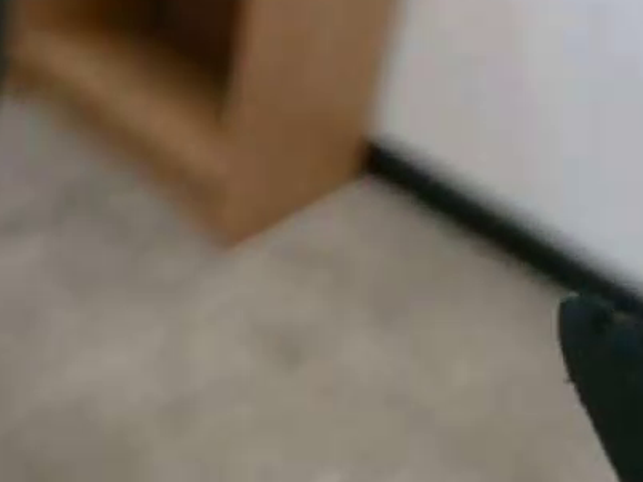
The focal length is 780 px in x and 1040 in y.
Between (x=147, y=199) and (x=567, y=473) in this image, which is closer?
(x=567, y=473)

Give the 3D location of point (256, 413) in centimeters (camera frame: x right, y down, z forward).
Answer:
(-6.0, 11.9, 71.0)

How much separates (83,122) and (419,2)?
448 mm

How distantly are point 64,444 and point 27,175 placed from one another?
0.38m

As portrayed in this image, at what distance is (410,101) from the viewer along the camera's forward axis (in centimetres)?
109.8

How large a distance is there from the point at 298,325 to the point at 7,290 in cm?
30.1

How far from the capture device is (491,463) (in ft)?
2.48

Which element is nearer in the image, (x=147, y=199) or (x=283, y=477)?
(x=283, y=477)

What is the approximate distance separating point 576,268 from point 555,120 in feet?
0.45

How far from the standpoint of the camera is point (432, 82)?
1077 mm

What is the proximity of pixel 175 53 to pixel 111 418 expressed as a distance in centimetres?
56.4

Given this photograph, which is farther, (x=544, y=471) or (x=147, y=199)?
(x=147, y=199)

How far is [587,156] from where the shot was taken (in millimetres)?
993

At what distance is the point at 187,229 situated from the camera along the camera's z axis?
0.91m

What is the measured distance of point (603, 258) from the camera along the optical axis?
1.00m

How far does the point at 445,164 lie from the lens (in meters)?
1.09

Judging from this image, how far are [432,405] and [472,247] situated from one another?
30.3cm

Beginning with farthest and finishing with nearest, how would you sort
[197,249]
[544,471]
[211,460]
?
[197,249] → [544,471] → [211,460]

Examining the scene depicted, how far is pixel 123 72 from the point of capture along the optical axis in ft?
3.37

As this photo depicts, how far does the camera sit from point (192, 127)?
95.2cm

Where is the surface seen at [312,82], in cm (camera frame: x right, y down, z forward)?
(-1.5, -13.9, 95.2)

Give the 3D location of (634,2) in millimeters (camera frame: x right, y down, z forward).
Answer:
(329, -190, 937)

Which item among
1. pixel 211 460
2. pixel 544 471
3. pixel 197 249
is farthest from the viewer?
pixel 197 249
